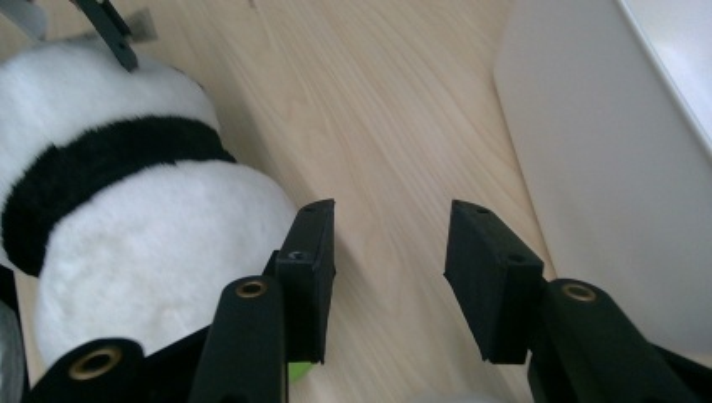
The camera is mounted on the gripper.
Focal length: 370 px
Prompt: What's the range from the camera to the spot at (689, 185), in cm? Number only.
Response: 13.1

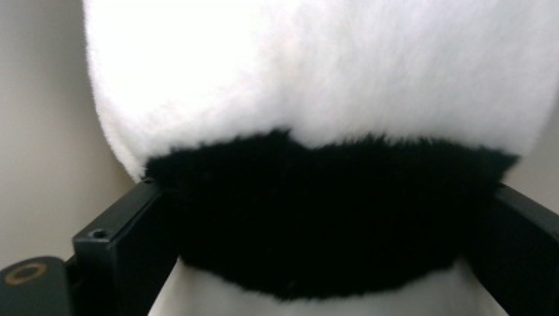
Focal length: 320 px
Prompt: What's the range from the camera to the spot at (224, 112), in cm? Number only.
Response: 9.1

